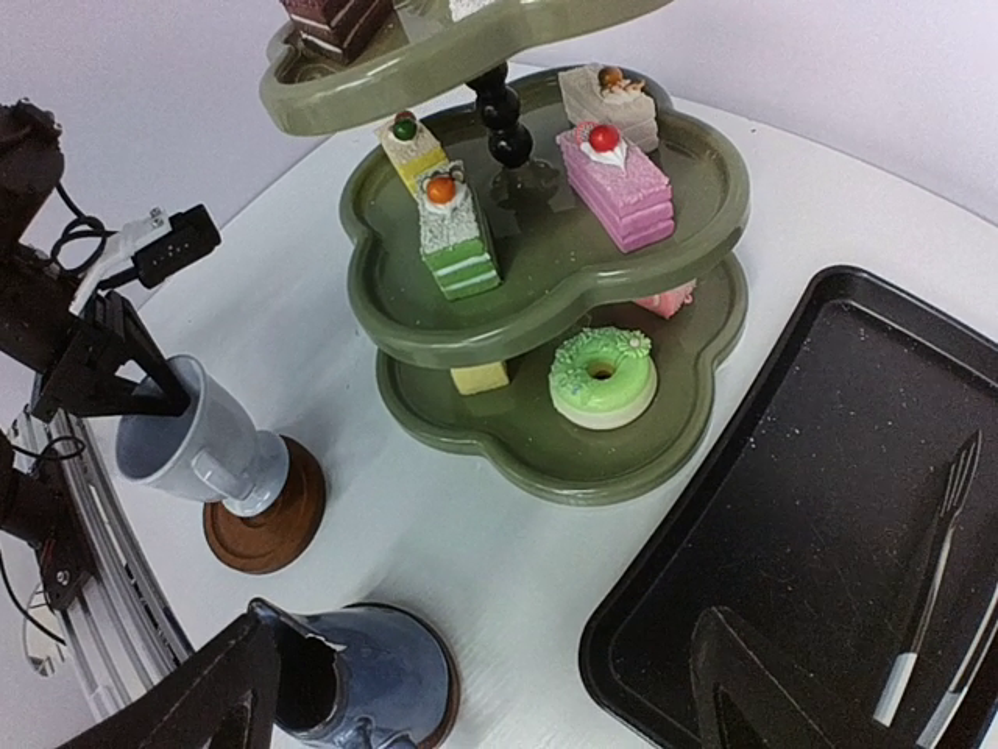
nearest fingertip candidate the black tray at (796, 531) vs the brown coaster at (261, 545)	The black tray.
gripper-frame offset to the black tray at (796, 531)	Right: 18.5 cm, down: 11.6 cm, forward: 14.1 cm.
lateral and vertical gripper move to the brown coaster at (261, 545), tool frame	Left: 16.0 cm, down: 17.5 cm.
